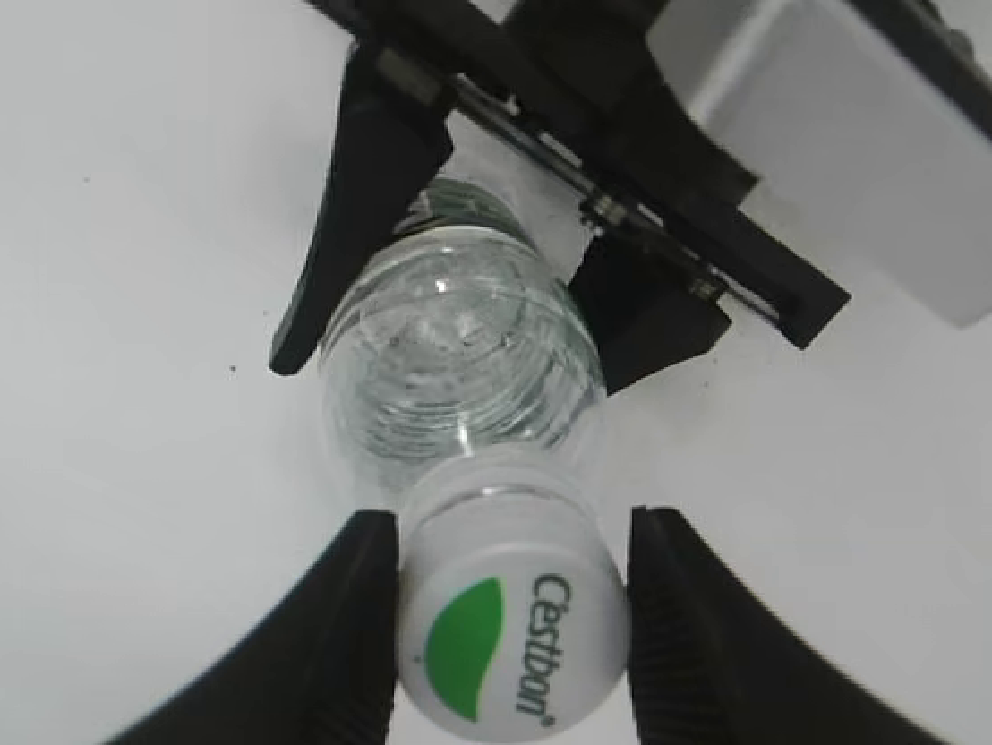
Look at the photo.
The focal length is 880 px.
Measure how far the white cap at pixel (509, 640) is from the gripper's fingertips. 0.009 meters
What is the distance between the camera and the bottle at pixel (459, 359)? 0.176 meters
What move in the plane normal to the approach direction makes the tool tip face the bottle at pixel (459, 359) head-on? left 0.010 meters and up 0.007 meters
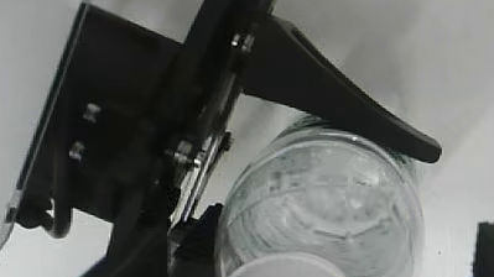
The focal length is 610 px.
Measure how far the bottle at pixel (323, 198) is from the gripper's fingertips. 0.054 meters
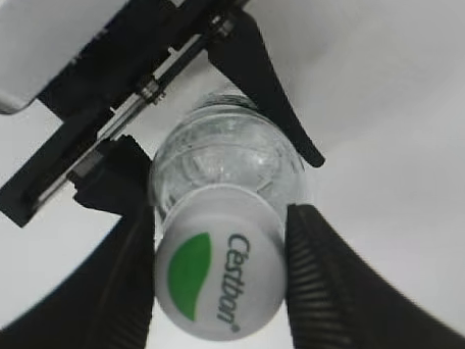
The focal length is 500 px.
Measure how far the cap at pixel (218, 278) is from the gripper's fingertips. 0.009 meters
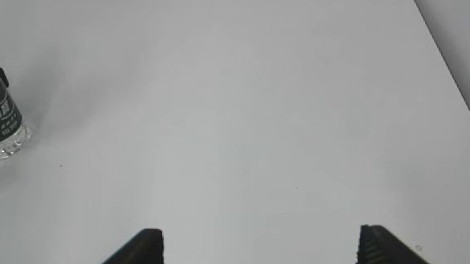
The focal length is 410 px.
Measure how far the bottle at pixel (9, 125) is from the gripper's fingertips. 0.404 meters
